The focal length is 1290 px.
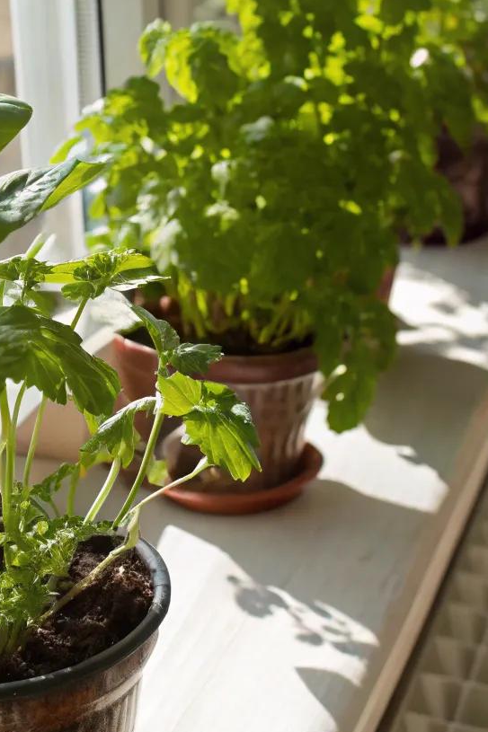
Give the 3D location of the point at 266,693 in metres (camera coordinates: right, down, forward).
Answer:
(0.01, 0.21, 0.84)

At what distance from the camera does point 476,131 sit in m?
1.53

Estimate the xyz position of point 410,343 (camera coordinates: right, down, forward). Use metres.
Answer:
(0.18, -0.02, 1.40)

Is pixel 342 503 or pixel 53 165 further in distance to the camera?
pixel 342 503

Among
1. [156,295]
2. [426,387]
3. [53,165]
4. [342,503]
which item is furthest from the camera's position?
[426,387]

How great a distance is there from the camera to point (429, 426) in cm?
121

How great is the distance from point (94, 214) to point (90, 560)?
361 millimetres

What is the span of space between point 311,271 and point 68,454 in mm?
275

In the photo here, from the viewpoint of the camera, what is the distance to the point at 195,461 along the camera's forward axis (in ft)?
3.33

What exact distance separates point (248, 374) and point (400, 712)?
34cm

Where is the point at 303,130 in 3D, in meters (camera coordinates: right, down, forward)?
(0.05, -0.18, 1.01)

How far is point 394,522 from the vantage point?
3.41 ft

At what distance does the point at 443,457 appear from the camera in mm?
1149

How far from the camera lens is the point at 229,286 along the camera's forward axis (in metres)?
0.93

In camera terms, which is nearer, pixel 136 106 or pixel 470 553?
pixel 136 106

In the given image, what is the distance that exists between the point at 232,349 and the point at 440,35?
53 centimetres

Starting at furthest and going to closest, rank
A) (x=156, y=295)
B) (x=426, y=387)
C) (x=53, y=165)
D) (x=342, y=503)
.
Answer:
1. (x=426, y=387)
2. (x=342, y=503)
3. (x=156, y=295)
4. (x=53, y=165)

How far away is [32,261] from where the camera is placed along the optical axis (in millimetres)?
598

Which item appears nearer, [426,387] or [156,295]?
[156,295]

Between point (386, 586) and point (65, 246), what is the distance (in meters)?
0.46

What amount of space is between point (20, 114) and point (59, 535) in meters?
0.23

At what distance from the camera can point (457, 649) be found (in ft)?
4.01

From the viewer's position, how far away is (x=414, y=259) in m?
1.64
